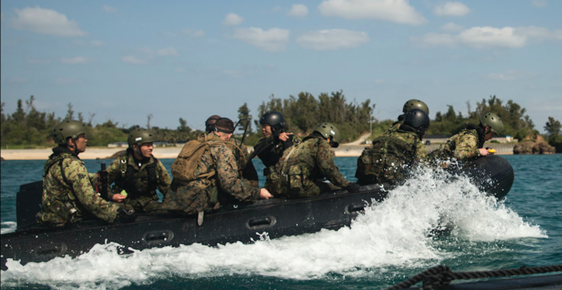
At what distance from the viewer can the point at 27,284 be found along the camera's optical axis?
6828 millimetres

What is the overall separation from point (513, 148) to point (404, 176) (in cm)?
6237

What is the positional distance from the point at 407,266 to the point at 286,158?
2558mm

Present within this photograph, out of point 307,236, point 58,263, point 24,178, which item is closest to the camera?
point 58,263

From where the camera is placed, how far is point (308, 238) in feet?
27.9

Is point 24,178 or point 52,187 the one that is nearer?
point 52,187

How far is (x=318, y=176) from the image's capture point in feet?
30.2

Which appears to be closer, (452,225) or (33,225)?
(33,225)

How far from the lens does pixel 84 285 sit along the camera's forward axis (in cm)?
670

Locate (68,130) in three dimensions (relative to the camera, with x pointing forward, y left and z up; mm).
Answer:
(7273, 2793, 194)

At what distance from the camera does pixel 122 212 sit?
7668 millimetres

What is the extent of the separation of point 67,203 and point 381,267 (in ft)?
14.2

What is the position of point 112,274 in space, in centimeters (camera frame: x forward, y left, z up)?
(709, 216, -166)

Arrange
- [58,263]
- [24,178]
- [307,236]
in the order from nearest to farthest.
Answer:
[58,263]
[307,236]
[24,178]

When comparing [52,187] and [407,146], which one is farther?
[407,146]

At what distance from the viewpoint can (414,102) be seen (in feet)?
34.9

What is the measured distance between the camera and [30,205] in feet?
26.9

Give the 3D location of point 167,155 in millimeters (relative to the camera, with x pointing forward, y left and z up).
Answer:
(74375, 15302, -1412)

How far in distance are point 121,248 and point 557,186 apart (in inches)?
649

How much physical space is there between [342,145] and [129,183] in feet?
221

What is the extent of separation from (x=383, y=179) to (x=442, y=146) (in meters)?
1.83

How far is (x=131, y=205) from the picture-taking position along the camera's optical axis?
8.59 m

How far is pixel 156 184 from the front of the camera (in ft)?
28.5
